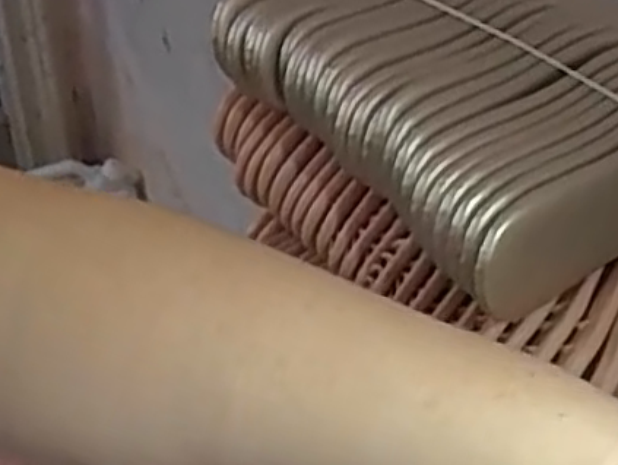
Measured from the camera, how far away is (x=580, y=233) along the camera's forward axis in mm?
364

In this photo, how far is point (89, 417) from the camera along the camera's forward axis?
261mm

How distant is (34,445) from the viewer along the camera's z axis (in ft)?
0.906

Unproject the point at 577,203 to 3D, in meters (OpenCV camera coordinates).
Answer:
(0.104, -0.011, 0.355)

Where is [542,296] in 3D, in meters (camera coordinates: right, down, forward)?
(0.092, 0.025, 0.360)

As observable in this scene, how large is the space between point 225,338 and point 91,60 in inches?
62.66

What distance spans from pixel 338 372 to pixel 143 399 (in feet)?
0.183

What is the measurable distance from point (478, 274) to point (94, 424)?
14.8 cm

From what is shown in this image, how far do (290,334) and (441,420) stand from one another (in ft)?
0.154

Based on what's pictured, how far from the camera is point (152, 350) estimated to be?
0.256 m

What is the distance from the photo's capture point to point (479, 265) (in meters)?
0.336

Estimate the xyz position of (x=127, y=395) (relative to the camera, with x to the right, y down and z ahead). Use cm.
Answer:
(-4.9, 4.5, 25.8)

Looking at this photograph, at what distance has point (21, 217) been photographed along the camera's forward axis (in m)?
0.278

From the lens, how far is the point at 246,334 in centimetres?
24.9

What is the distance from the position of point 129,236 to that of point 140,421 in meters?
0.053

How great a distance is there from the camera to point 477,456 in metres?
0.223

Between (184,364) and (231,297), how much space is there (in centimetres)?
2.2

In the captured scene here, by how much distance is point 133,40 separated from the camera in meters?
1.587
